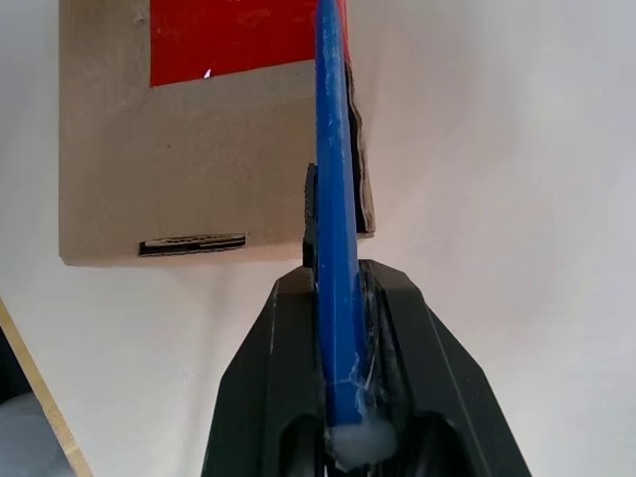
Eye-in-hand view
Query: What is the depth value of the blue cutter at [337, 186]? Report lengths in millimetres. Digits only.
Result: 75
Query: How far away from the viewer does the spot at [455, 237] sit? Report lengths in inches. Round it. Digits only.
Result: 7
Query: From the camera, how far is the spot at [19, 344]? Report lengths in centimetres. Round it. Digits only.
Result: 21
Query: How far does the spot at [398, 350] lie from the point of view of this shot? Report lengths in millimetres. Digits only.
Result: 63
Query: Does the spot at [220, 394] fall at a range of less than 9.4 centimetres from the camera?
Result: yep
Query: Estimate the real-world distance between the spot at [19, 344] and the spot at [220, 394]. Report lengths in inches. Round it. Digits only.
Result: 8
